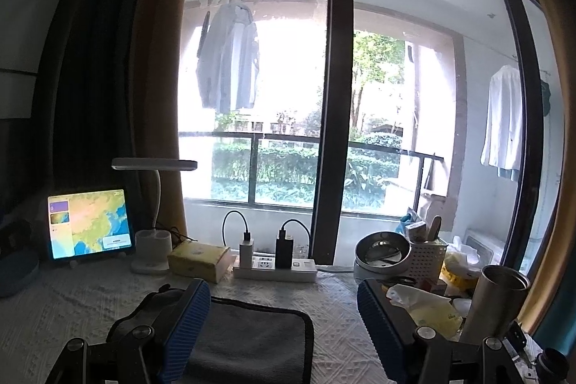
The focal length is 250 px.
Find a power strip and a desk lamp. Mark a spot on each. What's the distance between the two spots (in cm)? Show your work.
Power strip: at (263, 270), depth ≈ 55.1 cm
Desk lamp: at (154, 246), depth ≈ 53.8 cm
Gap across the image ≈ 26.5 cm
Depth gap = 55.1 - 53.8 = 1.3 cm
Straight-line distance = sqrt(gap across the image^2 + depth gap^2) = sqrt(26.5^2 + 1.3^2) = 26.5 cm
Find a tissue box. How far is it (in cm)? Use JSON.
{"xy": [192, 259], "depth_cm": 50.8}
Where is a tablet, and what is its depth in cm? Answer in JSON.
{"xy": [85, 222], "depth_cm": 49.5}
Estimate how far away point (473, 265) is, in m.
0.442
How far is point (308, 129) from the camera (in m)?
0.706
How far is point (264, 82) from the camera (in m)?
0.665
